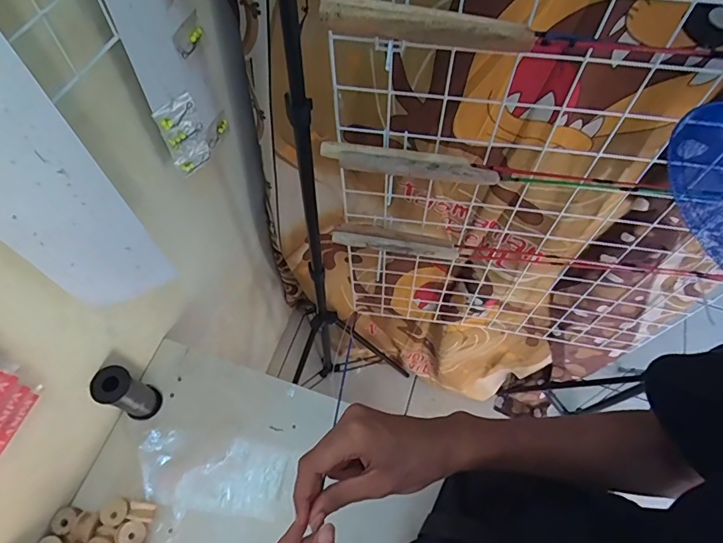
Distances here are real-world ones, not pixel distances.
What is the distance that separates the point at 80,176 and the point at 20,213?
0.178 ft

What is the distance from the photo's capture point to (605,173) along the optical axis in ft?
1.90

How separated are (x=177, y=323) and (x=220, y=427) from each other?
0.19 m

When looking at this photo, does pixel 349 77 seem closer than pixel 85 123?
No

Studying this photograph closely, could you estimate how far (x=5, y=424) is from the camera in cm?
46.0

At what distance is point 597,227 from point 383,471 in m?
0.48

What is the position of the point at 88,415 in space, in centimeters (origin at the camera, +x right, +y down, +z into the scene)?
(-35.3, 18.7, 60.5)

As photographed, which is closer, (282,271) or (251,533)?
(251,533)

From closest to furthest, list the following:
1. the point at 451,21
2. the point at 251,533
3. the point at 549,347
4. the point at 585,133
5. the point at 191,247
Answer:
1. the point at 451,21
2. the point at 585,133
3. the point at 251,533
4. the point at 191,247
5. the point at 549,347

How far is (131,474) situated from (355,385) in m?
0.84

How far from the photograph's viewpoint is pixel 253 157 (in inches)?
33.19

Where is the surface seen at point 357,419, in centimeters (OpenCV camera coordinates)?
(-0.3, 11.5, 36.3)

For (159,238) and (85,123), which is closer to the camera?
(85,123)

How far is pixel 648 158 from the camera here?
0.52m

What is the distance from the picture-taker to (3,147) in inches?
12.78

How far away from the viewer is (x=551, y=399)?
4.362 ft

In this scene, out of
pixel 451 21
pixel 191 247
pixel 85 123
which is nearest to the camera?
pixel 451 21

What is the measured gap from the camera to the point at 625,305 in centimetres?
82.5

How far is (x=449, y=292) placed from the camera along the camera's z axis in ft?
2.95

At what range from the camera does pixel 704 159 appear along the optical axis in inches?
19.95

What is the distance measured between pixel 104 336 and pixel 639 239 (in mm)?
731

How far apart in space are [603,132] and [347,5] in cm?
34.1

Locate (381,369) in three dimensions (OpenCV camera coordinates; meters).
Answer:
(0.059, 0.296, 1.409)
